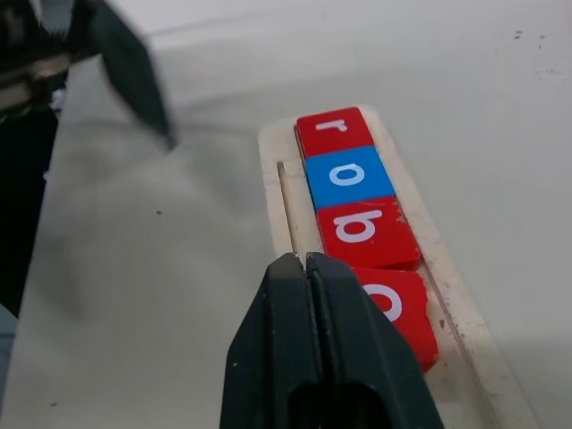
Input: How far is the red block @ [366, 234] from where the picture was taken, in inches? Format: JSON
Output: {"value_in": 5.5}
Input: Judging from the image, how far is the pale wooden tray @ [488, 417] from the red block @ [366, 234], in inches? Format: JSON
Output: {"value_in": 2.6}
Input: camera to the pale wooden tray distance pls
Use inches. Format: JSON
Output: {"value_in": 4.1}
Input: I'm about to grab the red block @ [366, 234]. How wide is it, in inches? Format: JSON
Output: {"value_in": 1.2}
